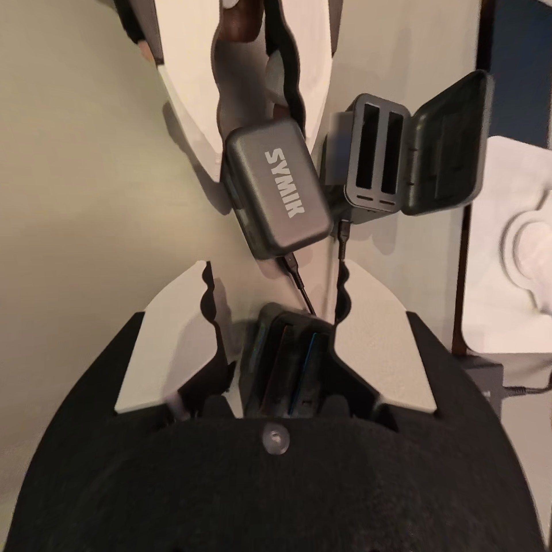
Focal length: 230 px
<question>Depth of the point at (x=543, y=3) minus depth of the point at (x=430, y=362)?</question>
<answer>18.4cm</answer>
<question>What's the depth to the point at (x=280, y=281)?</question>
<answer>19.5cm</answer>
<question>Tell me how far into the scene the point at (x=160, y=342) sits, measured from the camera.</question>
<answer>7.6cm</answer>
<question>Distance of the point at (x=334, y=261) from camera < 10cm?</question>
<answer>nope</answer>
